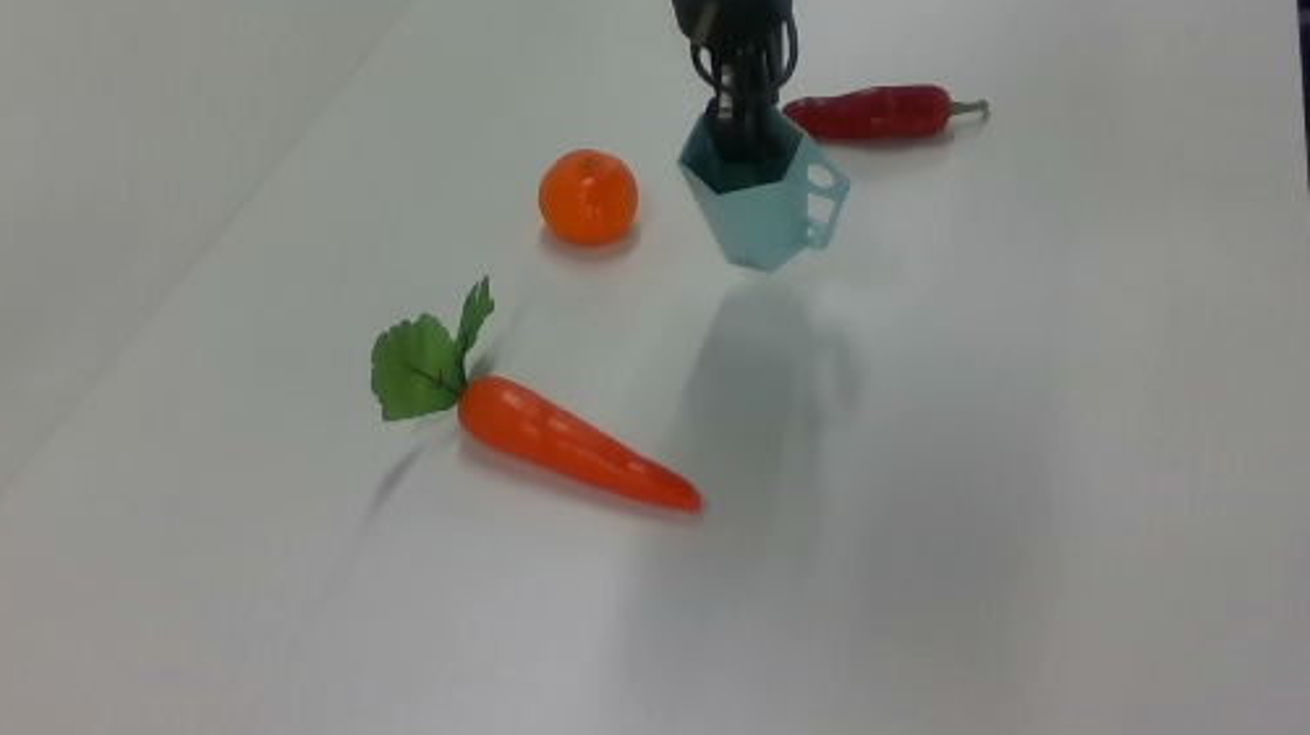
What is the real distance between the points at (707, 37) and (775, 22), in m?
0.04
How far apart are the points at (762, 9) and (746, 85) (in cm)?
5.7
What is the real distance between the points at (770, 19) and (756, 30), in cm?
1.0
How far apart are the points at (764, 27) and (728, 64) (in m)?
0.03
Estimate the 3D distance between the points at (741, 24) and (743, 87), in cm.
4.9
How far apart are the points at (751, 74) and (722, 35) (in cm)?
4.5
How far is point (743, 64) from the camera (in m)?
1.00
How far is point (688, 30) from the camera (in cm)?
100.0
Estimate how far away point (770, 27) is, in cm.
98.6
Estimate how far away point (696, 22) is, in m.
0.99
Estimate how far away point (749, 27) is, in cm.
98.0
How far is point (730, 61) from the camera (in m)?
1.00
